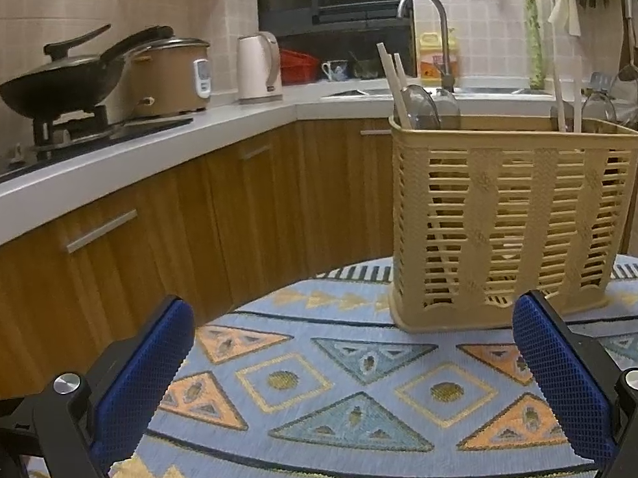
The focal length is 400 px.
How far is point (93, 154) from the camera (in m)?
0.498
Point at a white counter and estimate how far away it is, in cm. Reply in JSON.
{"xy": [50, 173], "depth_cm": 38.5}
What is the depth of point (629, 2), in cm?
77.1
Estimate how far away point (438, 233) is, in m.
0.256
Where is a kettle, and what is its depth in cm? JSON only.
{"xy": [258, 67], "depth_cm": 128.6}
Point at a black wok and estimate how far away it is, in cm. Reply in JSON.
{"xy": [60, 86], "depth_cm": 60.4}
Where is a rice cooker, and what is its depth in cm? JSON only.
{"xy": [170, 76], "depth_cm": 108.8}
